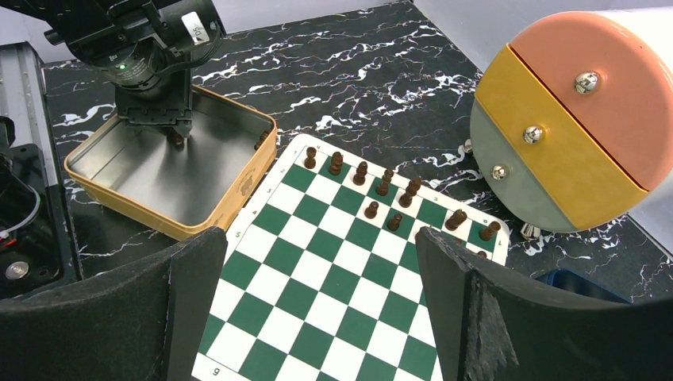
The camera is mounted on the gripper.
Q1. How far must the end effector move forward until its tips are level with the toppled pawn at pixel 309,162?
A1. The toppled pawn at pixel 309,162 is 25.7 cm ahead.

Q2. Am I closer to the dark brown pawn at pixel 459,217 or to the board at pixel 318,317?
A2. The board is closer.

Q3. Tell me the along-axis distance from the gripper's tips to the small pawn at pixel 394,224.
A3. Approx. 17.1 cm.

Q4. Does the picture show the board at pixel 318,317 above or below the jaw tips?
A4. In the picture, the board at pixel 318,317 is below the jaw tips.

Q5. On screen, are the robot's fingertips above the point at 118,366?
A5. Yes.

